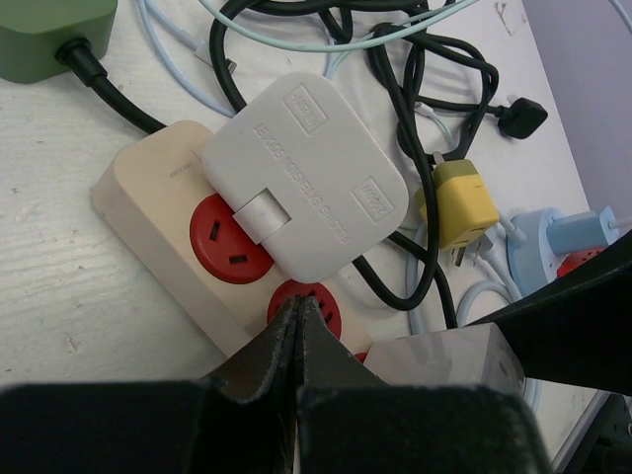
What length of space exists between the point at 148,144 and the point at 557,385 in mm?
388

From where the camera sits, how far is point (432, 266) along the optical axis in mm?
239

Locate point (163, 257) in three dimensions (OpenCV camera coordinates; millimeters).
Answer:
(-56, 6, 135)

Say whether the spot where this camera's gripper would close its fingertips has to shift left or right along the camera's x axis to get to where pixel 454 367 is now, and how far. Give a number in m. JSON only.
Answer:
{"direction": "right", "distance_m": 0.053}

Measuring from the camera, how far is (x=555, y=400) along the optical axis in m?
0.340

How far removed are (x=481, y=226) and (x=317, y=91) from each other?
0.490 feet

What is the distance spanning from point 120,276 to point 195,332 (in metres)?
0.037

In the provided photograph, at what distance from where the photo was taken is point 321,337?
102mm

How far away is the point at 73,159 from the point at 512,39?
1.638 feet

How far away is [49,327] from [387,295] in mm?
150

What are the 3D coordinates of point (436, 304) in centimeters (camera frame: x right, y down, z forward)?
(7.8, 4.4, 26.2)

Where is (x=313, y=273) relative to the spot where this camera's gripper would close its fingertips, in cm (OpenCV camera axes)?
(0.5, -1.3, -1.2)

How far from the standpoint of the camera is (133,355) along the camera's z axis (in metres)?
0.144

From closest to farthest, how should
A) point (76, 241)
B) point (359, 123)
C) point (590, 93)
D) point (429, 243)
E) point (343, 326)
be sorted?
point (359, 123) < point (76, 241) < point (343, 326) < point (429, 243) < point (590, 93)

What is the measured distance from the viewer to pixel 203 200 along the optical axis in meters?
0.137

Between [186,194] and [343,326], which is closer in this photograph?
[186,194]

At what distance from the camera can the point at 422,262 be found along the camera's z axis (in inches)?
10.14

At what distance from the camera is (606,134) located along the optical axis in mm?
530

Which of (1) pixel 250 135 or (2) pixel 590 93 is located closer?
(1) pixel 250 135

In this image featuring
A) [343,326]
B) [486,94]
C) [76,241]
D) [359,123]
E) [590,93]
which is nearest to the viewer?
[359,123]

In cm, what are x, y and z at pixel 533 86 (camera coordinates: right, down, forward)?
(26.1, -19.0, 47.0)

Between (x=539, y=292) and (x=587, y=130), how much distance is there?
0.539 m

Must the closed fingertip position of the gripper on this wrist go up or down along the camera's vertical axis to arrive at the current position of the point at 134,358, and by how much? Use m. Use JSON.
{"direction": "down", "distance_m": 0.021}

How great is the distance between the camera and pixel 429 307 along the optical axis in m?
0.256

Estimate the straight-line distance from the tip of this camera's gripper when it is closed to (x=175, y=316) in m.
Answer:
0.053

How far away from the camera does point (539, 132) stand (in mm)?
448

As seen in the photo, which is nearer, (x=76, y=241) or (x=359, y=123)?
(x=359, y=123)
